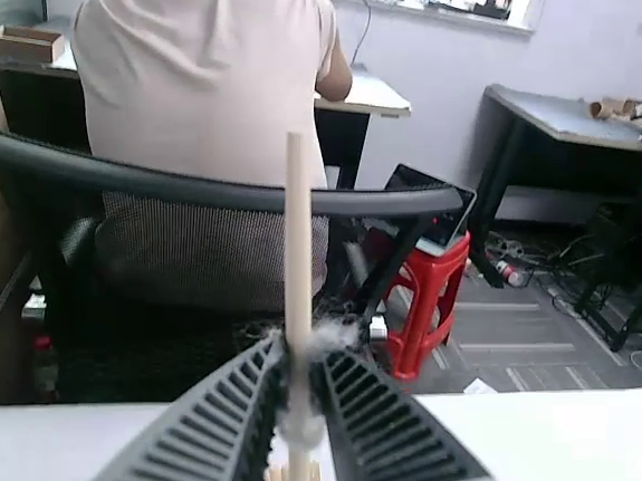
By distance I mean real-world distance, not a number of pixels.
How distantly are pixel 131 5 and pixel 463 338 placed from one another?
1631 mm

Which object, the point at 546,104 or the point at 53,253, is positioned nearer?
the point at 53,253

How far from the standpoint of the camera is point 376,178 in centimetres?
230.7

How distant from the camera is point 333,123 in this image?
1732mm

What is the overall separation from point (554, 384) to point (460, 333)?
35.5cm

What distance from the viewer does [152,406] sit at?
44.8cm

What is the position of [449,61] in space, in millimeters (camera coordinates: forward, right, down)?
(2091, 528, -734)

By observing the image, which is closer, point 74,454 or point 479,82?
point 74,454

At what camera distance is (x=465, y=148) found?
90.47 inches

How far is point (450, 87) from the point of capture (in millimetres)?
2146

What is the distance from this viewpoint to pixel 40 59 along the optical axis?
1.319 m

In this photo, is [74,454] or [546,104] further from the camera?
[546,104]

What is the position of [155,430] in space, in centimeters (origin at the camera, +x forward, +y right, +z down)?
(9.0, -2.9, 3.4)

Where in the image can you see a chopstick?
(296, 234)

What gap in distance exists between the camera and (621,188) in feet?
7.656

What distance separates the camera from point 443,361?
5.769 feet

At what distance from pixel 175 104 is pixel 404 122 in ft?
5.613

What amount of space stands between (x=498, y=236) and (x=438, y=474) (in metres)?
2.712
